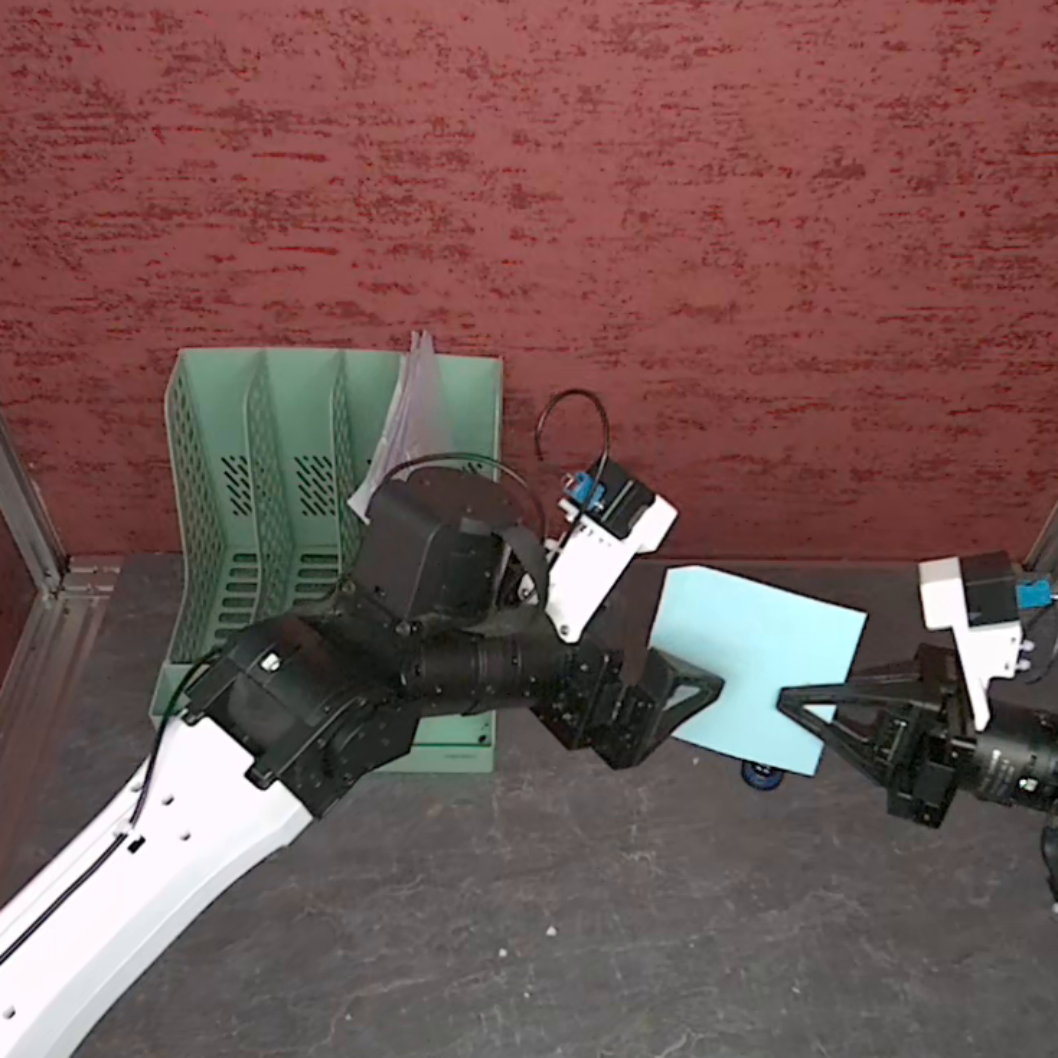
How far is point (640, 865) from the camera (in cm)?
98.8
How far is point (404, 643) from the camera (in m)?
0.48
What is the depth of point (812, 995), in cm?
91.0
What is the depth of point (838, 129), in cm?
87.8
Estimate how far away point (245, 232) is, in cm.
95.2
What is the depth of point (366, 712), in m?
0.46
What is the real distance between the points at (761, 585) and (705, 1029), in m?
0.46
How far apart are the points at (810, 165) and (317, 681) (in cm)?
71.5
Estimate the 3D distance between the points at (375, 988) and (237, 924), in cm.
14.2
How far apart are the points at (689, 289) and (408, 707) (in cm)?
67.0
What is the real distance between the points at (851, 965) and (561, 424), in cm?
61.1
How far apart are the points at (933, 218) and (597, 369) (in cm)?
33.2
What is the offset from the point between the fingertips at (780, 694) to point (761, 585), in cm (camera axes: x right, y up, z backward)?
-1.7, 6.4, 2.3
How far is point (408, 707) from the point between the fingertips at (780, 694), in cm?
25.8
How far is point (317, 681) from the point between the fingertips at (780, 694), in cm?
30.2
